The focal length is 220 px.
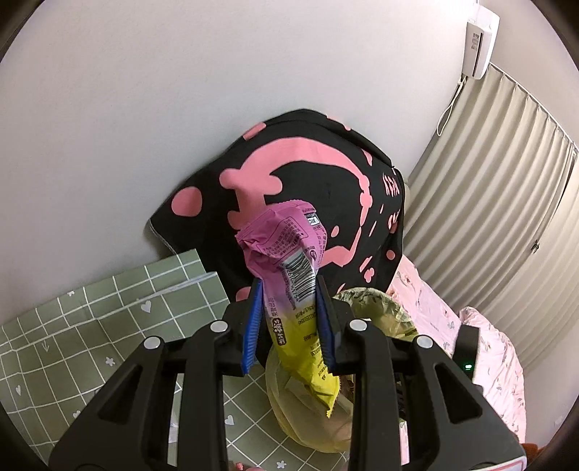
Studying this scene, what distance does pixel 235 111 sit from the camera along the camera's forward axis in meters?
0.228

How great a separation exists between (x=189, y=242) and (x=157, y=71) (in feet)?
0.702

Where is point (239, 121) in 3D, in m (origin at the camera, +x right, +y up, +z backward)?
(-0.057, 0.134, -0.243)

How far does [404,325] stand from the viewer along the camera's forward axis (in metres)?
0.317

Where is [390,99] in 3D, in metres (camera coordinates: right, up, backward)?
(0.289, 0.368, -0.491)

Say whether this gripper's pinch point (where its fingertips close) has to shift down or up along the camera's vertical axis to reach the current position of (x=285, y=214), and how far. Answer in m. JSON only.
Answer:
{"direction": "up", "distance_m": 0.045}

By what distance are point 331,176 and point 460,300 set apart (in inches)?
85.88

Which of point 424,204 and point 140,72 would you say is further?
point 424,204

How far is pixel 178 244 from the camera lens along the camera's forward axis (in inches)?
10.76

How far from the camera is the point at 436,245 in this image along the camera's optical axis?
1.683 metres

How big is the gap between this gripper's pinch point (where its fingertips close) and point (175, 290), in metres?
0.161

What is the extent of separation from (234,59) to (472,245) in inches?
84.96

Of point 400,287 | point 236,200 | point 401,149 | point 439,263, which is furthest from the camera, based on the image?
point 439,263

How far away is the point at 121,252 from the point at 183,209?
10.4 cm

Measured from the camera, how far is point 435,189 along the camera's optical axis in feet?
5.270

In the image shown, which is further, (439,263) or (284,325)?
(439,263)

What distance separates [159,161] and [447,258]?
217.1cm

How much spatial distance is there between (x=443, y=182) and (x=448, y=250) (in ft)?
1.986

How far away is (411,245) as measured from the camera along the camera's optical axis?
6.027 feet

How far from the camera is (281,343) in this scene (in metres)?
0.104

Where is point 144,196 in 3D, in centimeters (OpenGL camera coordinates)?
(-16.1, 4.0, -21.1)

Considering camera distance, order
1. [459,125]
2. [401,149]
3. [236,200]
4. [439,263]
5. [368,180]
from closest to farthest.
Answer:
[236,200] → [368,180] → [401,149] → [459,125] → [439,263]

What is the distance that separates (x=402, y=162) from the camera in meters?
1.139

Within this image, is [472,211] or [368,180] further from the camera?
[472,211]

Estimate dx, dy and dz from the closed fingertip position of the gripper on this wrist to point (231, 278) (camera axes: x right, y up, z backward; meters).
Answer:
(-0.079, -0.032, -0.177)

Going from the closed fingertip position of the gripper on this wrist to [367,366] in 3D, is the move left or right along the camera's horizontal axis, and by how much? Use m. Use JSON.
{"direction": "right", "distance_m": 0.025}

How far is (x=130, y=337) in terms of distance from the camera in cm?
19.9
